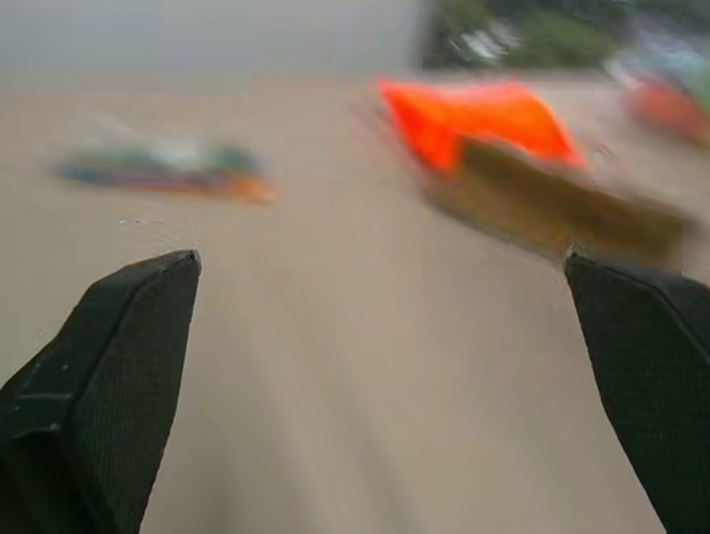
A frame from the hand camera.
Which is the closer of the two, the spot at column 58, row 344 or the spot at column 386, row 426? Answer in a sentence. -> The spot at column 58, row 344 is nearer.
Which is the closer of the two, the spot at column 300, row 425 or the spot at column 66, row 406? Answer in a sentence. -> The spot at column 66, row 406 is nearer.
Which is the closer of the two, the spot at column 454, row 229 or the spot at column 599, row 168? Answer in a sentence. -> The spot at column 454, row 229 is nearer.
Find the distance between the spot at column 153, row 376 and the camera. Tell me briefly. -> Close to 7.7 cm.
